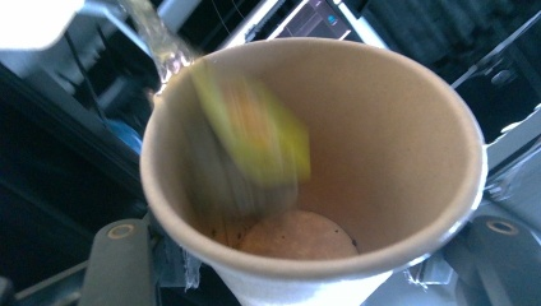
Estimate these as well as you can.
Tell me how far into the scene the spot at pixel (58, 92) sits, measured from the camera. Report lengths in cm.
The range from the camera to the spot at pixel (58, 92) is 123 cm.

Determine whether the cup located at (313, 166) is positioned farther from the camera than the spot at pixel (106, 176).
no

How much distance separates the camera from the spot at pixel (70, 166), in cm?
From the viewpoint of this photo, the spot at pixel (70, 166) is 114 cm away.

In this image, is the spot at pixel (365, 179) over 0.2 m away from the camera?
no

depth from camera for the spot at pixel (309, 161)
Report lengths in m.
From the viewpoint of this photo, the spot at pixel (309, 161) is 0.14 m away.

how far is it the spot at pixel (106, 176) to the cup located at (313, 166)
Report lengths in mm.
Measured point to point, the spot at pixel (106, 176) and the cup located at (313, 166) are 1325 mm apart.

